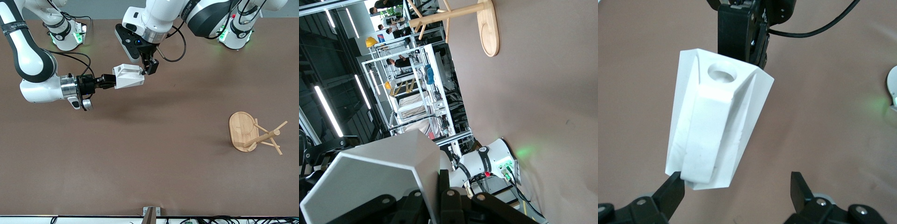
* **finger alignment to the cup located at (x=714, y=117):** Left: 1.4 cm, then up: 6.3 cm.
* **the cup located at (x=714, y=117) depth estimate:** 12.6 cm.
